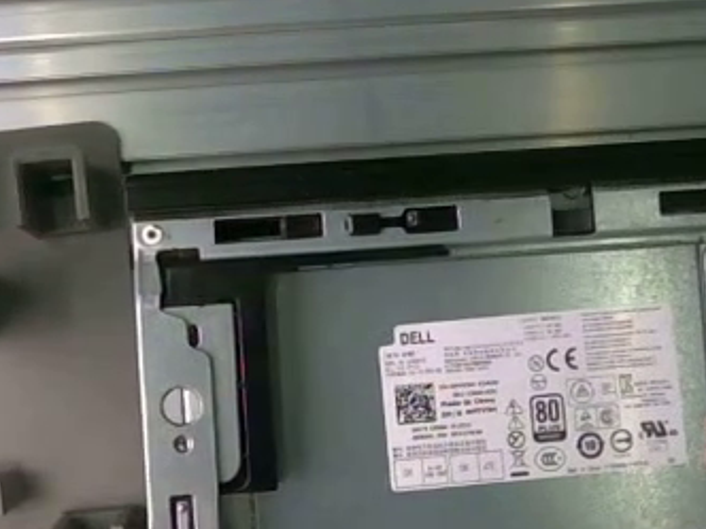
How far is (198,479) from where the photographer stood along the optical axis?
0.195 meters

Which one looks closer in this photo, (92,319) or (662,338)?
(662,338)

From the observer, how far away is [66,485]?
348 millimetres

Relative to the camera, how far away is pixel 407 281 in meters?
0.220

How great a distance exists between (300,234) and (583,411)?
0.087 metres

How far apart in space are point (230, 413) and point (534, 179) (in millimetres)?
95

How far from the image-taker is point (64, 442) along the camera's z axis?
0.349 metres

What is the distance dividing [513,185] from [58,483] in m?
0.240

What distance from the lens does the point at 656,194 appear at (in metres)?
0.221

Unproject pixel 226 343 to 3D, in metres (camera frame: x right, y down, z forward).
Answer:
(-0.031, 0.019, 0.200)

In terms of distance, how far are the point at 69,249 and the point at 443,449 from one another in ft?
0.682

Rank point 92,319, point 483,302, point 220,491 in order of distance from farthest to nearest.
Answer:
point 92,319
point 483,302
point 220,491

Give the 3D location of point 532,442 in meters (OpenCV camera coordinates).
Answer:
(0.046, 0.046, 0.222)

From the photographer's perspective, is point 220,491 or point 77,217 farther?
point 77,217

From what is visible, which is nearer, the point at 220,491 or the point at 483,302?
the point at 220,491

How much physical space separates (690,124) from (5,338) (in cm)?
32.2

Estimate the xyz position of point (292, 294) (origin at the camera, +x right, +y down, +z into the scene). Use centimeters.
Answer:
(-1.6, 0.8, 21.5)

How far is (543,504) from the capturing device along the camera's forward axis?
0.221m

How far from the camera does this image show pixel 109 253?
1.176 feet

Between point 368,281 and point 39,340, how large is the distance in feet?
0.638

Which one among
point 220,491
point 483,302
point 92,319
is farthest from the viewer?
point 92,319

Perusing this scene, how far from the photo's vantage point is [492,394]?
221 mm

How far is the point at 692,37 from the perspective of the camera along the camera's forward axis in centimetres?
40.8
